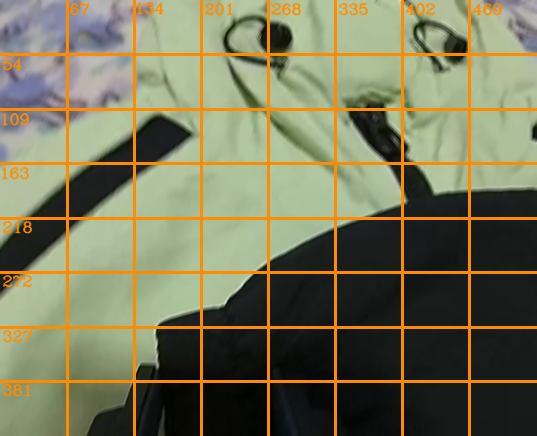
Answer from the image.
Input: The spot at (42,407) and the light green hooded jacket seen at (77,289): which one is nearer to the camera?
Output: spot at (42,407)
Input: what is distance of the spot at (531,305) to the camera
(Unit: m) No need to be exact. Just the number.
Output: 0.12
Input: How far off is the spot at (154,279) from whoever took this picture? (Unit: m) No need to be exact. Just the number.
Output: 0.13
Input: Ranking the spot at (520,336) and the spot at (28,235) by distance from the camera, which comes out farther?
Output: spot at (28,235)
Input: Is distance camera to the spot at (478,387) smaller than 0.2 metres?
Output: yes
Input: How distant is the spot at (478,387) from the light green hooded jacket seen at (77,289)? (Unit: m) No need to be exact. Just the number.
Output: 0.13
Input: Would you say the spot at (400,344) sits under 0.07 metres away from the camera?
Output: no
